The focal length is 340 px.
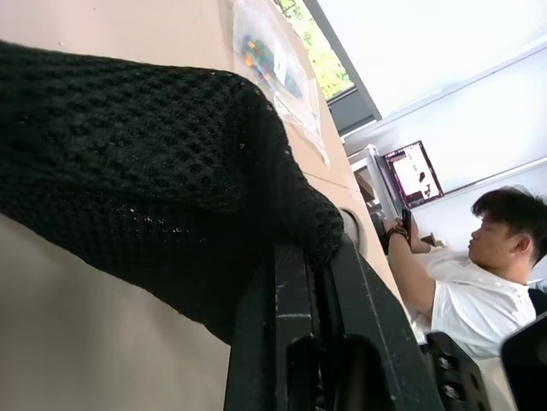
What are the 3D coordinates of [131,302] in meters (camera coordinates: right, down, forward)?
(-0.064, 0.043, 0.149)

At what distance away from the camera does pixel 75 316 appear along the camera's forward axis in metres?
0.13

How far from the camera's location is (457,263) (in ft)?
3.27

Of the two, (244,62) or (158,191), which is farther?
(244,62)

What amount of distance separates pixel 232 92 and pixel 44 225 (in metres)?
0.06

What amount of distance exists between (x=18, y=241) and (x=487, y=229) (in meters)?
1.12

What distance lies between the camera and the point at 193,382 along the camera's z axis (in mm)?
161

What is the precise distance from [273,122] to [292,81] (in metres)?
0.41

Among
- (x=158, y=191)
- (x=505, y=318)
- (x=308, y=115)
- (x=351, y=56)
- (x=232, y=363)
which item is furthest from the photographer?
(x=351, y=56)

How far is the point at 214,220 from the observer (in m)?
0.09

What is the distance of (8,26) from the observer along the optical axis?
139 millimetres

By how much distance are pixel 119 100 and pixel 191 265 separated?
0.151 feet

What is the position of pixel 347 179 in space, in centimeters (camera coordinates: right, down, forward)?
(13.3, -4.9, 61.7)

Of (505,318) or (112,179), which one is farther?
(505,318)

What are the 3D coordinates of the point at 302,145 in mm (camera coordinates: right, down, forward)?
(38, -80, 447)

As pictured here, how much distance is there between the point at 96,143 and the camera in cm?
7.2

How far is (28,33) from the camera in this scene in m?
0.15

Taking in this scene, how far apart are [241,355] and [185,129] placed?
0.176ft

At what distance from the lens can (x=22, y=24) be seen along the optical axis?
146 millimetres

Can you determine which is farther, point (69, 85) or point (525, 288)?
point (525, 288)

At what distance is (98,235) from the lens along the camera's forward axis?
0.274 feet

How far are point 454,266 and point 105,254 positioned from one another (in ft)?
3.54

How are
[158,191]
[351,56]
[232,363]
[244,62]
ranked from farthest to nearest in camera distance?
1. [351,56]
2. [244,62]
3. [158,191]
4. [232,363]
